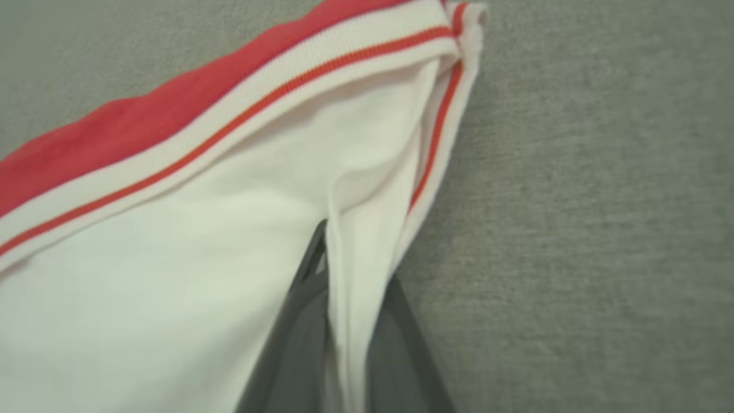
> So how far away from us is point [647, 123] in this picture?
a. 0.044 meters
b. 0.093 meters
b
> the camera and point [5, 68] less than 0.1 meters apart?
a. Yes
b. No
b
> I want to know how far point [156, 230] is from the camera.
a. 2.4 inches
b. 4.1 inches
b
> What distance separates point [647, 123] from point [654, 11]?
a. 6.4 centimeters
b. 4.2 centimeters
b
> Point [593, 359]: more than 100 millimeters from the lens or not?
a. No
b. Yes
a
